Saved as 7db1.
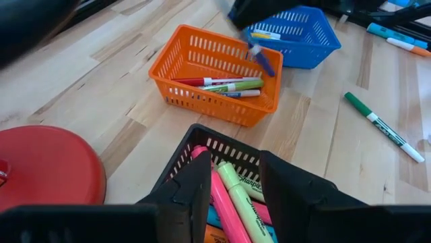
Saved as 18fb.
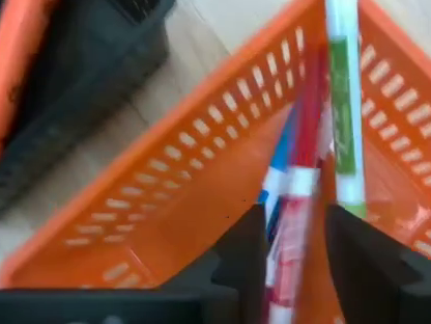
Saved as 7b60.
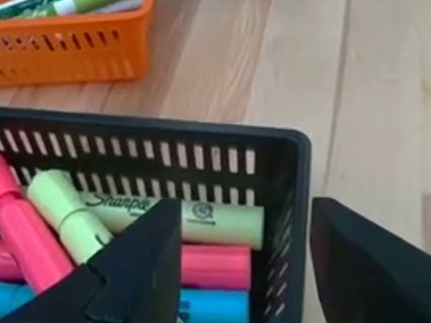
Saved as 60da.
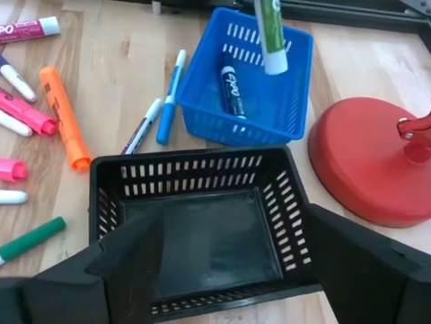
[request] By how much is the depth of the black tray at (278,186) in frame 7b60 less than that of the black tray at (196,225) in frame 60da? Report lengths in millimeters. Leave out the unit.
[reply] 42
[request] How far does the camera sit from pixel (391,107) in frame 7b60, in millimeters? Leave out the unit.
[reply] 262
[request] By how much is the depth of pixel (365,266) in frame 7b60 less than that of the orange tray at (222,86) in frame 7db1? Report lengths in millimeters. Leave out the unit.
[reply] 221
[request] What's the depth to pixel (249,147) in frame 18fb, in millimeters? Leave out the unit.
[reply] 161
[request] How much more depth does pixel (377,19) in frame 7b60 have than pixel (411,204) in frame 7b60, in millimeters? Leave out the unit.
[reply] 64
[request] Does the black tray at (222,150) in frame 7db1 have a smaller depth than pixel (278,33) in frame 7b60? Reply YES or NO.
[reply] YES.
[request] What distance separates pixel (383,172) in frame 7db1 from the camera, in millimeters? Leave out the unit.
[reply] 286
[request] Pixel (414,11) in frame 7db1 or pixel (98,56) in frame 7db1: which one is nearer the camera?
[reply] pixel (98,56) in frame 7db1
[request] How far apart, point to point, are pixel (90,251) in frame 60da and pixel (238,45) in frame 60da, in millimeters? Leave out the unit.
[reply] 323
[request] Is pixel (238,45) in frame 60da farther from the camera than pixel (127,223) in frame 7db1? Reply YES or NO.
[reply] YES.
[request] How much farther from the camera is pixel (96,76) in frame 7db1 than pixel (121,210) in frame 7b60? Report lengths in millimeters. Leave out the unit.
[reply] 91
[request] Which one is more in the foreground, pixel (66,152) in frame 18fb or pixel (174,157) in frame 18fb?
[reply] pixel (174,157) in frame 18fb
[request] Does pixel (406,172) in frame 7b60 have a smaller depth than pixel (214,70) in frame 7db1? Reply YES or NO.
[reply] YES.
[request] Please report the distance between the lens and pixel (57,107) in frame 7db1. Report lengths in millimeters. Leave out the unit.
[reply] 273
